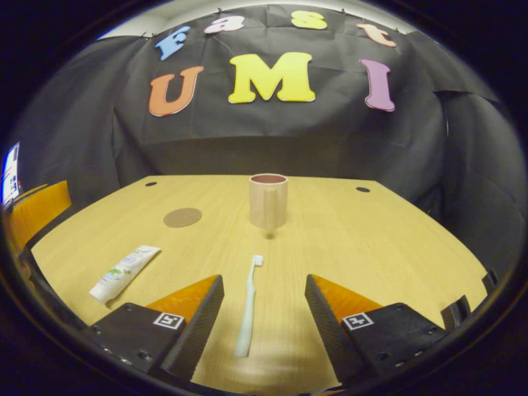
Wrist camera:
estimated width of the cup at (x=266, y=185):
6.8 cm
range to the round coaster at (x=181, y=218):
37.0 cm
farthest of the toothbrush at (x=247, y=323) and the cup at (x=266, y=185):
the cup
